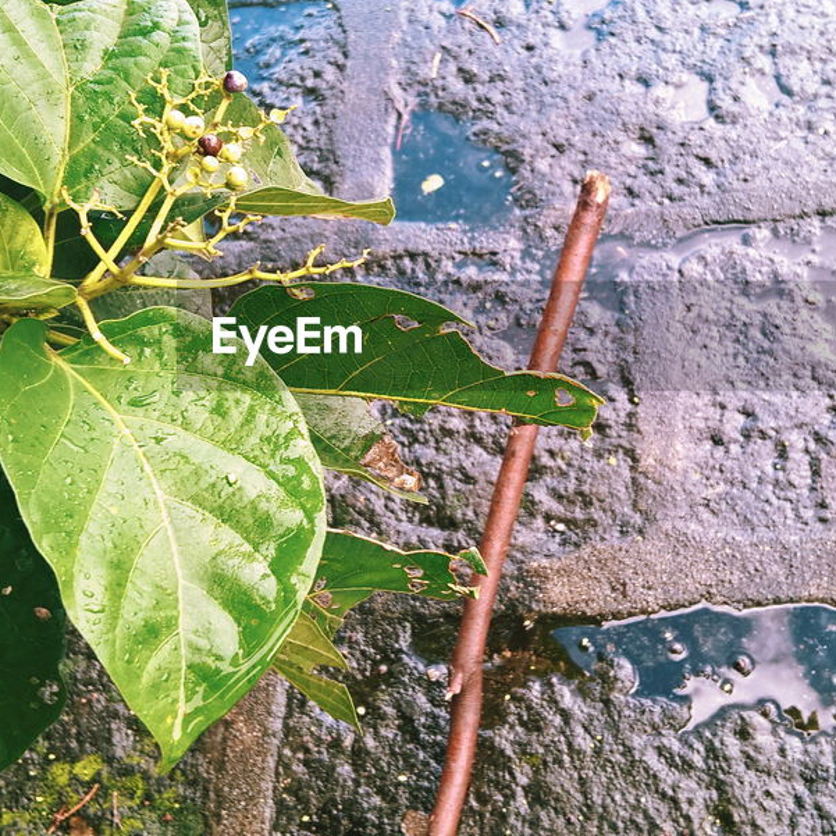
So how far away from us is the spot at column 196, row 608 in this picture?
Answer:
36.1 cm
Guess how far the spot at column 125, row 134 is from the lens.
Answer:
41.8 cm
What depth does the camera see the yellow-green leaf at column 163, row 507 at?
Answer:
37.1 cm
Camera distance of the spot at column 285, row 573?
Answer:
36.9 cm
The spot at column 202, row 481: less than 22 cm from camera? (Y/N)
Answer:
N
